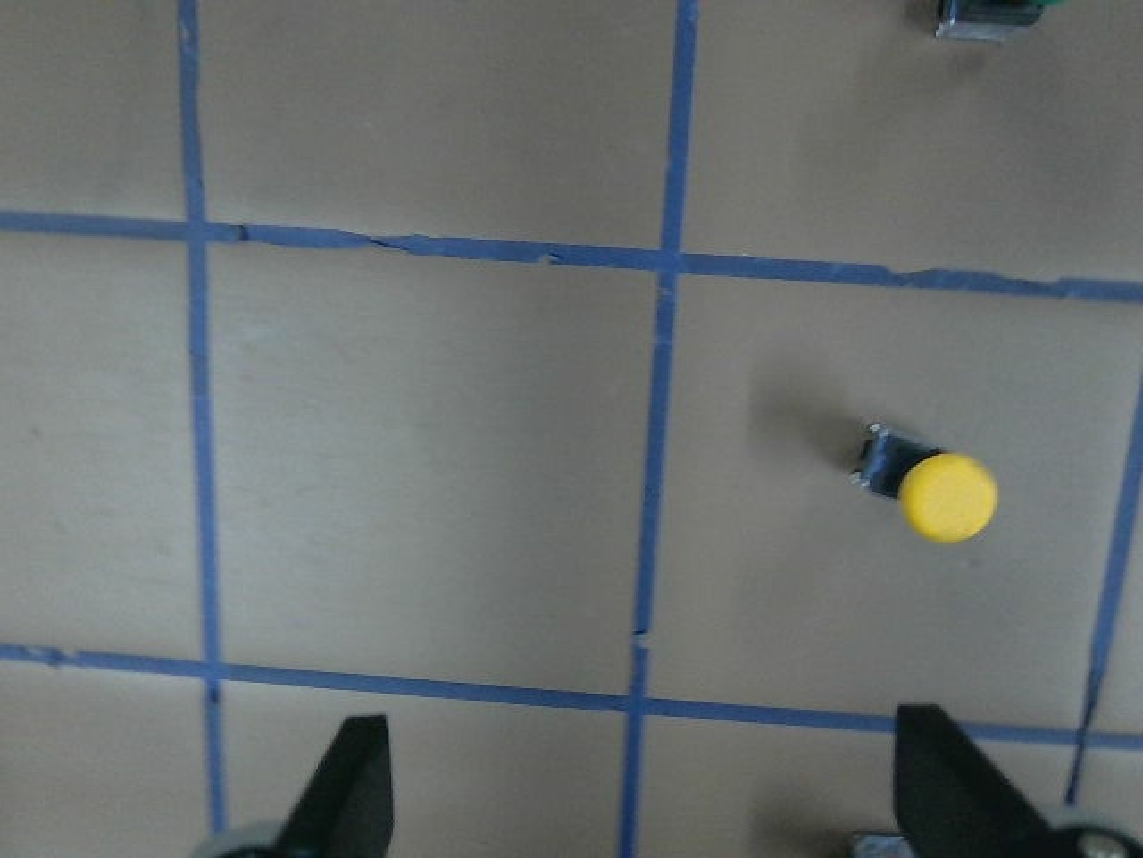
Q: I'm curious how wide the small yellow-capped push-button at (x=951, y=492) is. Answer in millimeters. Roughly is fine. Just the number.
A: 38
